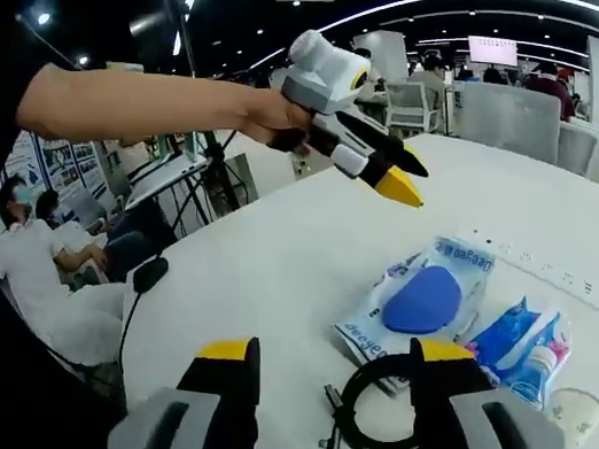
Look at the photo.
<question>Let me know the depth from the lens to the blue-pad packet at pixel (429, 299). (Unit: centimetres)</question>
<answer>25.1 centimetres.</answer>
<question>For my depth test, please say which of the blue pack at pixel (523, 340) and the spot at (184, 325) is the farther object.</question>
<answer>The spot at (184, 325).</answer>
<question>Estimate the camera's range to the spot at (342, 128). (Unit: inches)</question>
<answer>8.7 inches.</answer>
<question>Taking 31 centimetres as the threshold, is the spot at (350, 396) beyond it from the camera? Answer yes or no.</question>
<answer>No.</answer>
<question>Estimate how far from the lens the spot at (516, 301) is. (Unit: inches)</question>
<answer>8.1 inches.</answer>
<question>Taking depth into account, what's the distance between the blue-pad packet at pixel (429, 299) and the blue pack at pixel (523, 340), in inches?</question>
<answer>5.1 inches.</answer>
